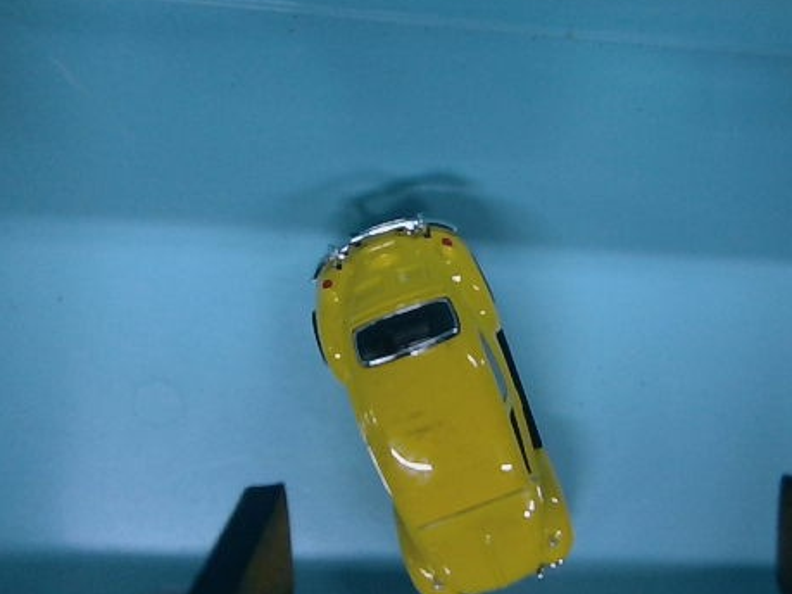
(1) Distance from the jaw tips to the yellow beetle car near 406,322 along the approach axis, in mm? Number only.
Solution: 36
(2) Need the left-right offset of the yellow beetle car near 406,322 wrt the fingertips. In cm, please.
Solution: 2.8 to the left
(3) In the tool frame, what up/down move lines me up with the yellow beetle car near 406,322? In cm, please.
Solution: 2.8 up
